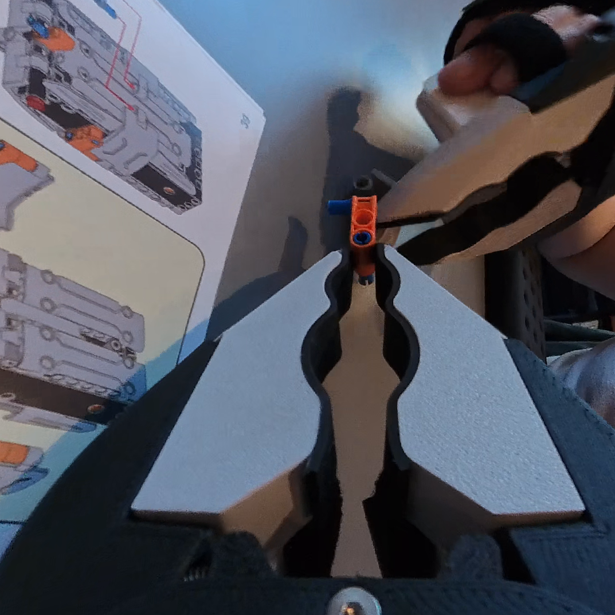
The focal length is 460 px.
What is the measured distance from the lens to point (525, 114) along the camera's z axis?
146mm

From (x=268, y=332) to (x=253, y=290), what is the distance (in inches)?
1.57

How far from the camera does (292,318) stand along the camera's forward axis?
0.103 meters

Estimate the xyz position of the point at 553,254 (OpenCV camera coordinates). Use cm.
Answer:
(24.8, -5.2, 42.9)

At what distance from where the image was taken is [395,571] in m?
0.165

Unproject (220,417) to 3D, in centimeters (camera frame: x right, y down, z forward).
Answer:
(-1.4, 1.9, 8.2)

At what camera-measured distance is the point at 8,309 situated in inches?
3.47

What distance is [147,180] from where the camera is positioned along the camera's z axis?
11.5cm

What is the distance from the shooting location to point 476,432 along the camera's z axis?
7.3 cm

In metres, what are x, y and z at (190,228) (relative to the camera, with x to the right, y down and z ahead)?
(-0.028, -0.020, 0.123)

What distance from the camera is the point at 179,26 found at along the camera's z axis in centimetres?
13.2

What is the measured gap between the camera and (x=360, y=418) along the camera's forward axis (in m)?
0.173

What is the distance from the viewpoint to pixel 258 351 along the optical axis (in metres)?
0.096

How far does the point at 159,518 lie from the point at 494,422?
53 millimetres
